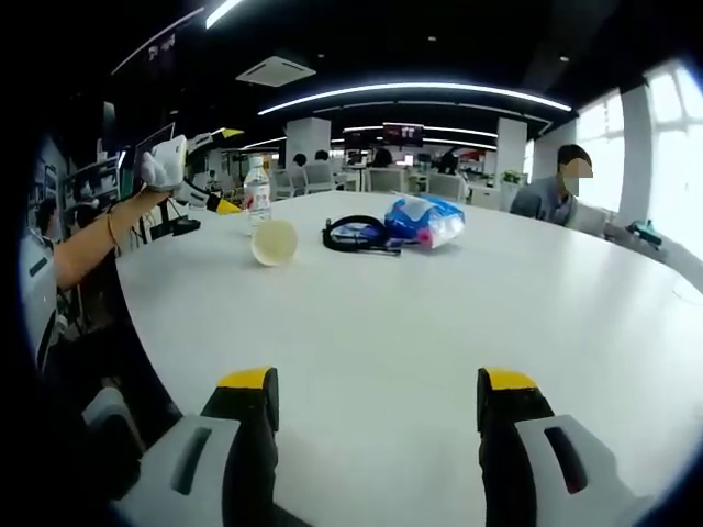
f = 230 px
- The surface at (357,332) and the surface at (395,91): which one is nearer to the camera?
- The surface at (357,332)
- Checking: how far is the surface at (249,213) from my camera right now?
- 45.3 cm
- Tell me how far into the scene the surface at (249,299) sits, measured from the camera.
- 25.8 cm
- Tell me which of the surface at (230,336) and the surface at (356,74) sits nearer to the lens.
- The surface at (230,336)
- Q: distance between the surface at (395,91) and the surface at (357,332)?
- 529.7 cm
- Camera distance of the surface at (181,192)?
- 27.3 cm
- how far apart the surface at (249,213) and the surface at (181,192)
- 18.6 cm
